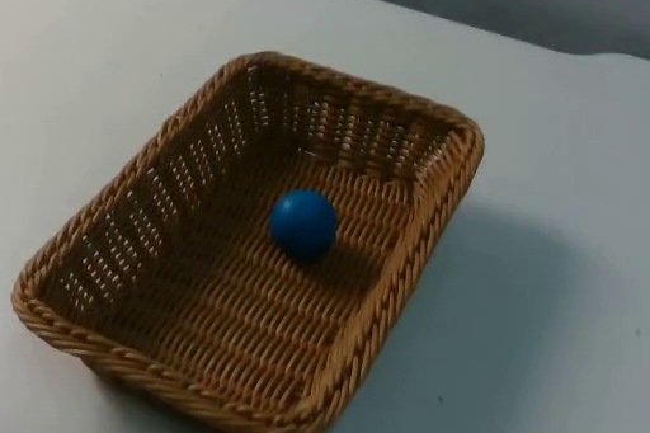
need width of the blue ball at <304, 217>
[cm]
4.7 cm.
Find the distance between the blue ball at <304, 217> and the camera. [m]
0.505 m.
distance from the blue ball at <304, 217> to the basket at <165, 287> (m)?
0.103 m.
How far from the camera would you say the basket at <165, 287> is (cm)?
51.6 cm.
